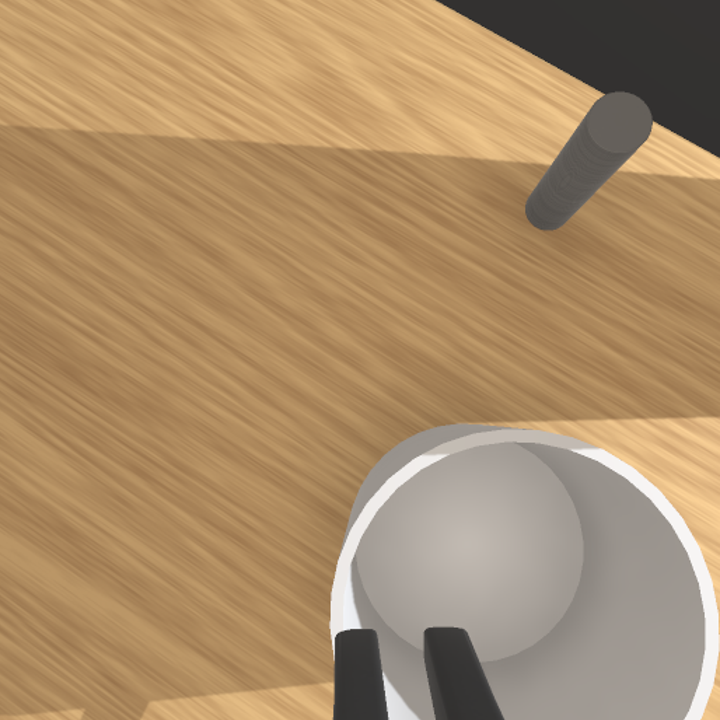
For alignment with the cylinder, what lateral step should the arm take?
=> The side-to-side move that centers the gripper on the cylinder is 6.2 centimeters to the right.
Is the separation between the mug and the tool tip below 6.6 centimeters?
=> no
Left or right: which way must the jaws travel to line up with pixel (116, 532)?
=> In this image, pixel (116, 532) sits on the gripper's left.
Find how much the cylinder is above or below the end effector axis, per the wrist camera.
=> To bring the jaws onto the cylinder vertically in the wrist view, the gripper should travel 8.5 centimeters up.
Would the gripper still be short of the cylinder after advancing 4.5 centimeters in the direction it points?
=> yes
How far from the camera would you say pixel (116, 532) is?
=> The camera sees pixel (116, 532) at a depth of 26.4 centimeters.
